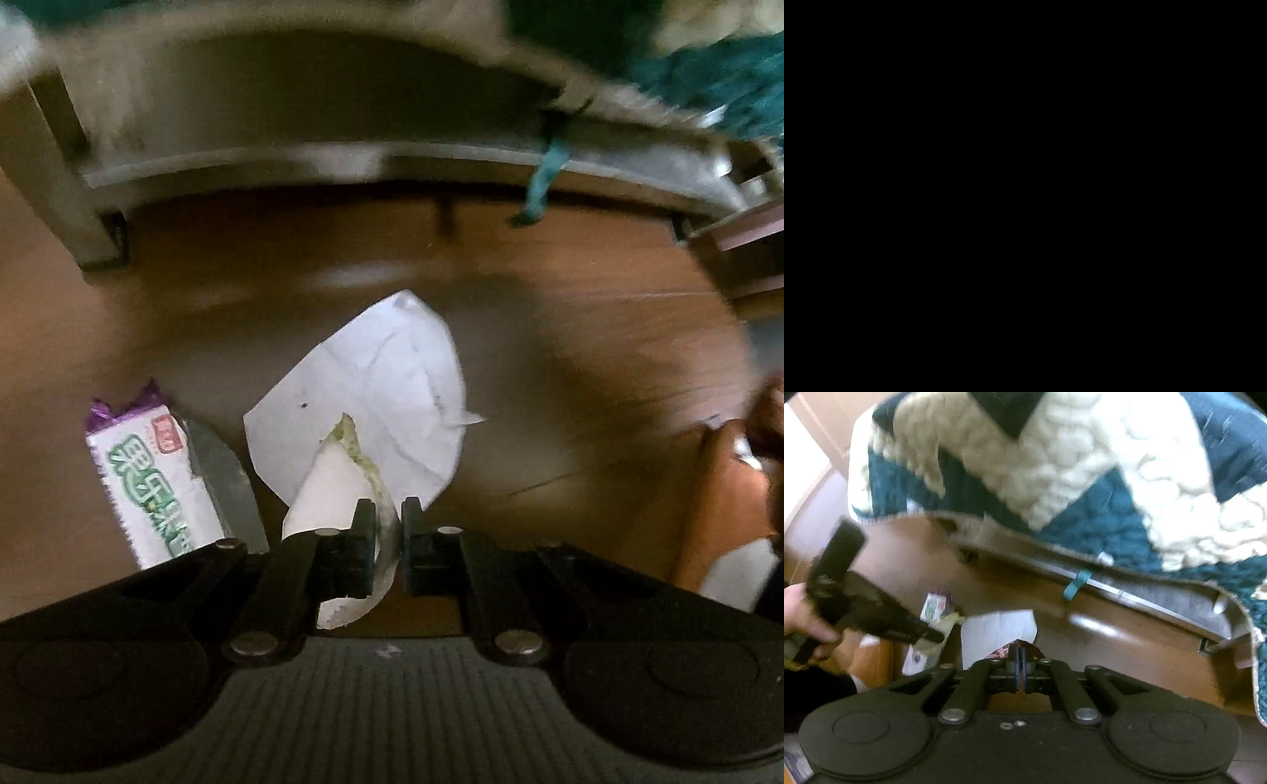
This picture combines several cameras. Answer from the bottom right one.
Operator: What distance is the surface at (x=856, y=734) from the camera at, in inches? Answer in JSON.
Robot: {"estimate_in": 1.5}
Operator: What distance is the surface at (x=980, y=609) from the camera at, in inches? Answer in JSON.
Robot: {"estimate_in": 17.9}
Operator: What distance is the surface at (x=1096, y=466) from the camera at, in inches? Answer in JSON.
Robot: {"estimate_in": 4.9}
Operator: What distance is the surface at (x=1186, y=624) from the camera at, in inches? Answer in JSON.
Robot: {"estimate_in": 11.2}
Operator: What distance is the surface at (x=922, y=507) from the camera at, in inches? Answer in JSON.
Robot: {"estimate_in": 11.4}
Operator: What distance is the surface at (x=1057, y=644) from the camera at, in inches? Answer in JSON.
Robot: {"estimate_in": 15.9}
